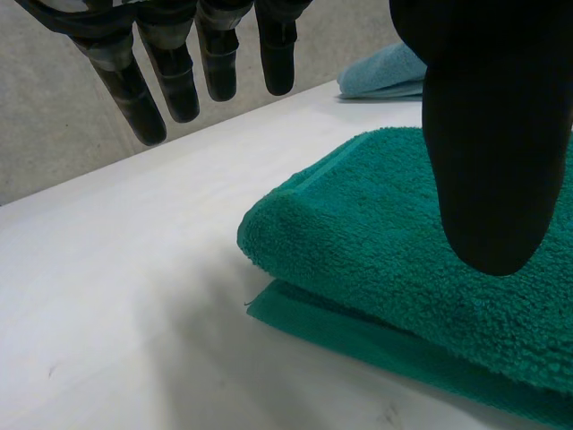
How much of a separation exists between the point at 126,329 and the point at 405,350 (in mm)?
166

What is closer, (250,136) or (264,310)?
(264,310)

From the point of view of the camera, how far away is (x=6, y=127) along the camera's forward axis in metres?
0.562

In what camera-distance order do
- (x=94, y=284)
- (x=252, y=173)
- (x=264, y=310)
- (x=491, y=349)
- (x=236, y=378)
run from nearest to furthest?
(x=491, y=349)
(x=236, y=378)
(x=264, y=310)
(x=94, y=284)
(x=252, y=173)

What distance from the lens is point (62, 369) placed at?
0.200 metres

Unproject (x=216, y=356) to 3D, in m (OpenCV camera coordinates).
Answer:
(-0.037, 0.073, 0.183)

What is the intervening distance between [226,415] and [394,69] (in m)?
0.485

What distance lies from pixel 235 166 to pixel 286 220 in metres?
0.262

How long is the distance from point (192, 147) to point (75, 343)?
17.13 inches

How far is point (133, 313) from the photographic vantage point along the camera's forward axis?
0.230 m

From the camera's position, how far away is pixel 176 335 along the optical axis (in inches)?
7.99

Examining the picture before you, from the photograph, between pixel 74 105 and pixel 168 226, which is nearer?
pixel 168 226

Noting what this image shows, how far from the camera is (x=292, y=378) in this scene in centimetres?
16.1

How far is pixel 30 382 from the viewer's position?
197 mm

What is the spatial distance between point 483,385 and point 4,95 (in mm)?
715

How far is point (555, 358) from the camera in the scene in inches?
4.83

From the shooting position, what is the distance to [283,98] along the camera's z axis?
32.05 inches

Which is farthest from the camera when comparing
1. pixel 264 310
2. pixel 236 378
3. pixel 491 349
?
pixel 264 310

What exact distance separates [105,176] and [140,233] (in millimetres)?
295

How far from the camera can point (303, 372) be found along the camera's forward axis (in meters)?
0.162

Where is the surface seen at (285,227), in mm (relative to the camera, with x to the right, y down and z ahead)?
(-1, 6, 198)

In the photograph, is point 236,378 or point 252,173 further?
point 252,173

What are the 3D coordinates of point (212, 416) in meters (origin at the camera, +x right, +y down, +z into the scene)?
(-0.033, 0.087, 0.153)
